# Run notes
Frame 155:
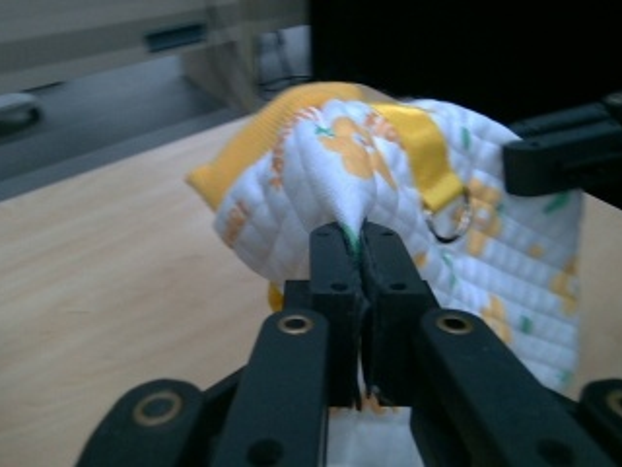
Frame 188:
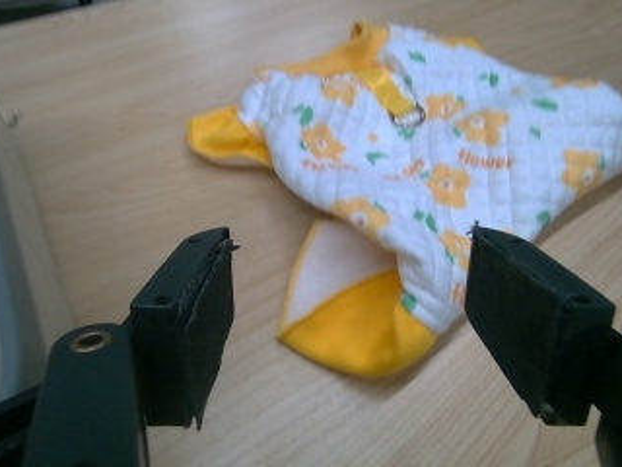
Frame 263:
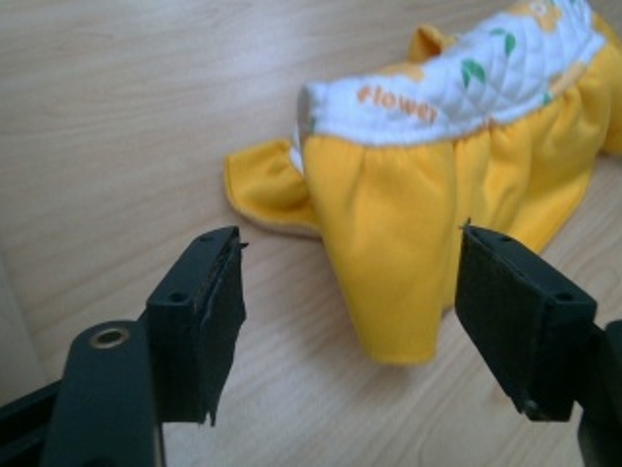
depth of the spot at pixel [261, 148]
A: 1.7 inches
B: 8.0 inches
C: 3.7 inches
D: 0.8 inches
B
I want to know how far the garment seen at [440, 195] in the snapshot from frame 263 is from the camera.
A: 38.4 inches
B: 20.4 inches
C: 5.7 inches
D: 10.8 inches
C
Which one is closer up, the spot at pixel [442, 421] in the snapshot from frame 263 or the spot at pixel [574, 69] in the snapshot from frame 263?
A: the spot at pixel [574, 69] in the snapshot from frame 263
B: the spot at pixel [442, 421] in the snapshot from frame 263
B
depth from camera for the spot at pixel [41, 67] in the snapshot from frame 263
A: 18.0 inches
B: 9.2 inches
B
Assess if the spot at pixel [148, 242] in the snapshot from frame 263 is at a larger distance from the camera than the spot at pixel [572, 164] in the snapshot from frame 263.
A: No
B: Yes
A
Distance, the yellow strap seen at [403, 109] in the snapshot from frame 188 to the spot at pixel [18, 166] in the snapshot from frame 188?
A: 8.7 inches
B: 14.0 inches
A
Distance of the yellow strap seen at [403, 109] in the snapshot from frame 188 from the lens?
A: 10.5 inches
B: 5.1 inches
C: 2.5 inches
A
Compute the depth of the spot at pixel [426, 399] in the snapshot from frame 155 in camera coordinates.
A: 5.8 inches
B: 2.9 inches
B
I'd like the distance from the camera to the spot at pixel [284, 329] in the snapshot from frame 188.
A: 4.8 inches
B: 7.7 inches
B
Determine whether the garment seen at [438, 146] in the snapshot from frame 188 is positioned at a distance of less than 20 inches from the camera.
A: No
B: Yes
B
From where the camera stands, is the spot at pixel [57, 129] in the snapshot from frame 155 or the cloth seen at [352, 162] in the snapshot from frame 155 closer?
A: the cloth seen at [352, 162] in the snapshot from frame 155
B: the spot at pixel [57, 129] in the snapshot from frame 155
A
